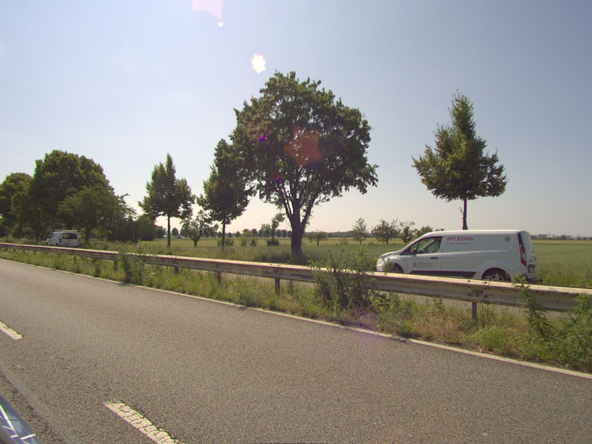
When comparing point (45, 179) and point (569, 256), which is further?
point (45, 179)

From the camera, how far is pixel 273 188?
86.6ft

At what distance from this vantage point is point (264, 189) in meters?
29.2

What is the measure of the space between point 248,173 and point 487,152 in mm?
16029

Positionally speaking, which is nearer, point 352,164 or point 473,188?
point 473,188

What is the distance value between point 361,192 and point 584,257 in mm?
18605

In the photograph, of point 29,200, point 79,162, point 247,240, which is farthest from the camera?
point 247,240

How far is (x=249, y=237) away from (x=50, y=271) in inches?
2154

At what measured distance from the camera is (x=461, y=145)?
1908cm

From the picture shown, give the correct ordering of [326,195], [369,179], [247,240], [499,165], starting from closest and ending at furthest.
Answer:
1. [499,165]
2. [326,195]
3. [369,179]
4. [247,240]

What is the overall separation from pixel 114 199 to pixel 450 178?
4455cm

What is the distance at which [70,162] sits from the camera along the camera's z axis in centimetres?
5462

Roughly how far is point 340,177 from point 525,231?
11.9 meters

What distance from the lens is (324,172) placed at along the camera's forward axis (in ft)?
67.4

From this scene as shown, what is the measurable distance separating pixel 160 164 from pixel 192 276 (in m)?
33.0

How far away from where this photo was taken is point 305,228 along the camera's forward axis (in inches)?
996

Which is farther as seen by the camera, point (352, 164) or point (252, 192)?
point (252, 192)

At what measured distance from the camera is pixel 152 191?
125 ft

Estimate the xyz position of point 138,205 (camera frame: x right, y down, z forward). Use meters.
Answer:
(-16.80, -1.66, 39.10)

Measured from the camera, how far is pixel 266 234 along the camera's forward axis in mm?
74382

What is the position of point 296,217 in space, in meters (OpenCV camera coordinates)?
(0.03, -0.30, 24.64)

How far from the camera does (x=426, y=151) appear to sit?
19463mm

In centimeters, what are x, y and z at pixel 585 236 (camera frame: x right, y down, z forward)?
(719, 36, 929)
